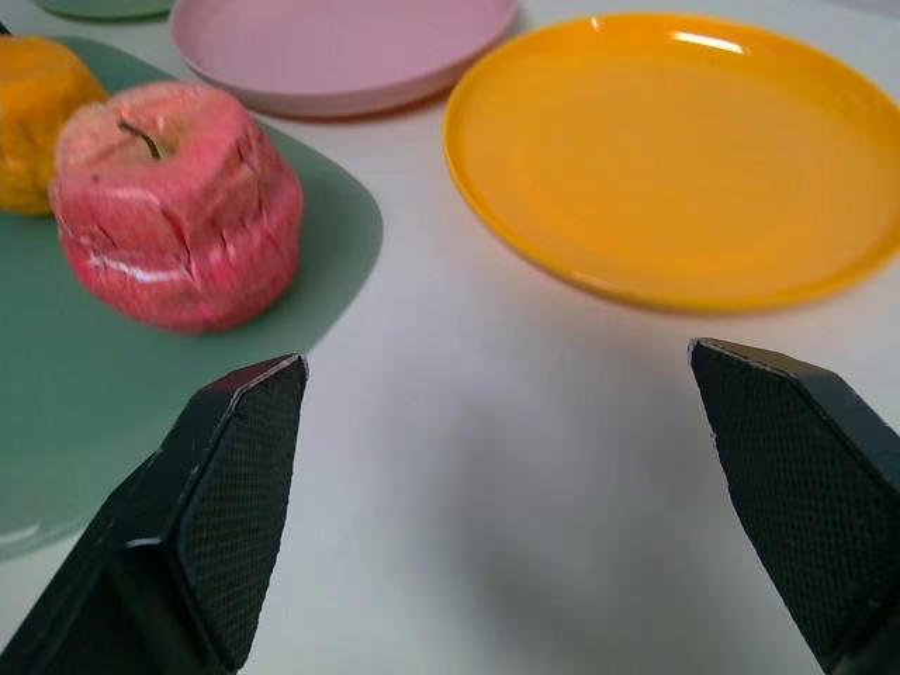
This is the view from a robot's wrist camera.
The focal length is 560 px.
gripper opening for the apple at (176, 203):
7.4 centimetres.
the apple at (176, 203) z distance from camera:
15.8 centimetres.
